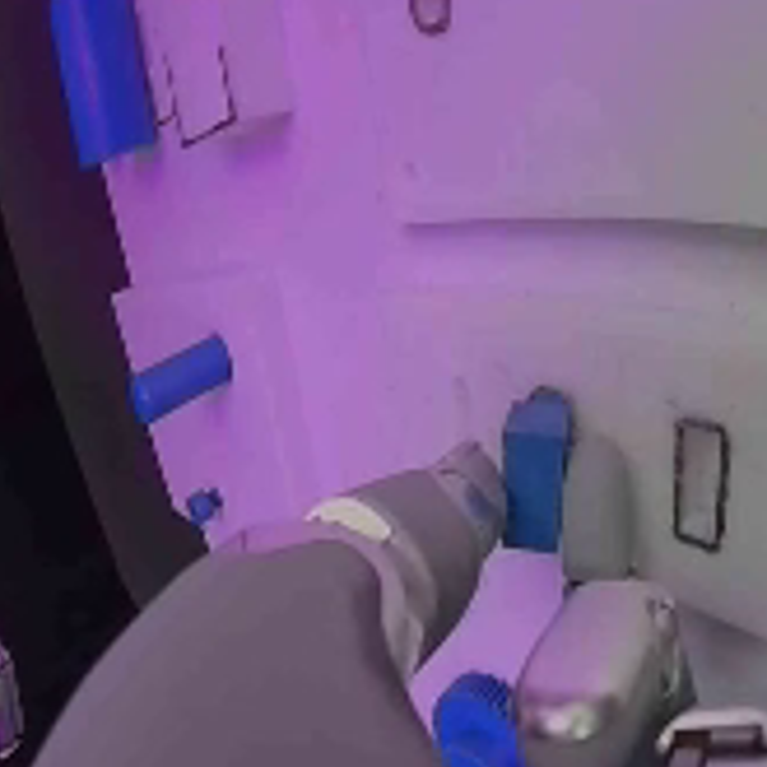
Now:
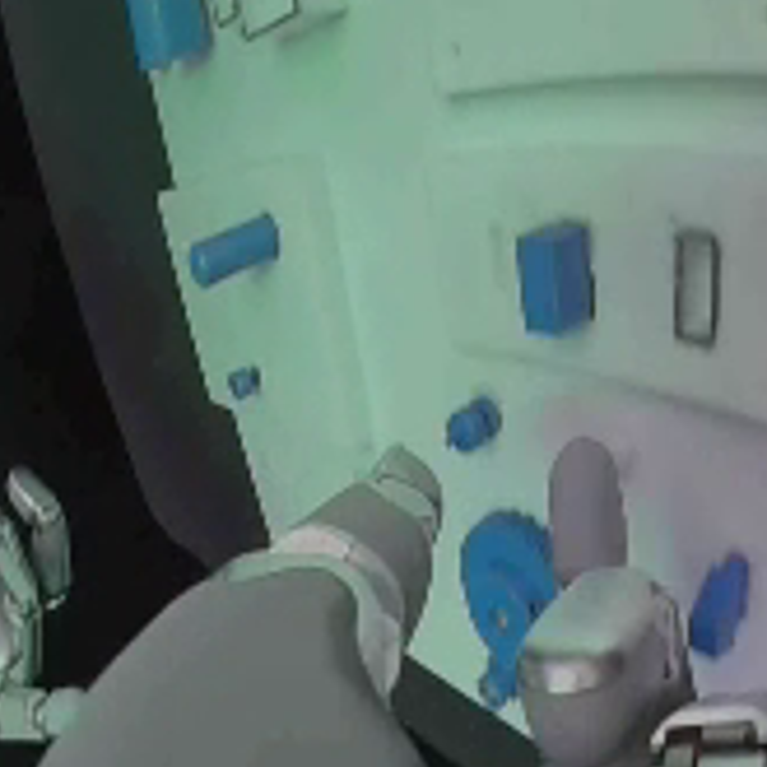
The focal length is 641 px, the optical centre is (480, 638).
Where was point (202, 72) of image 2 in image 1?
[151, 168]
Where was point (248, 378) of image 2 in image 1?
[209, 502]
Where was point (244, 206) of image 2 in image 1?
[192, 327]
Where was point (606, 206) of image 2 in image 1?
[593, 379]
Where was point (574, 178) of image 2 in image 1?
[554, 341]
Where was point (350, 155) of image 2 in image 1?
[303, 281]
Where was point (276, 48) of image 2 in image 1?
[222, 151]
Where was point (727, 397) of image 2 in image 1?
[732, 607]
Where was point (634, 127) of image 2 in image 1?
[627, 280]
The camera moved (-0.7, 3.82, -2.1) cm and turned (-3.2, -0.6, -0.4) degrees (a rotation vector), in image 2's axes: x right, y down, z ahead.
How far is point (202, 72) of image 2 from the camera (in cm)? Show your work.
Same point in image 1: (151, 168)
Lens distortion: too large to triangulate
Estimated depth ≈ 23.2 cm
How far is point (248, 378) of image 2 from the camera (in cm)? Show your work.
Same point in image 1: (209, 502)
Lens distortion: too large to triangulate
Estimated depth ≈ 28.7 cm
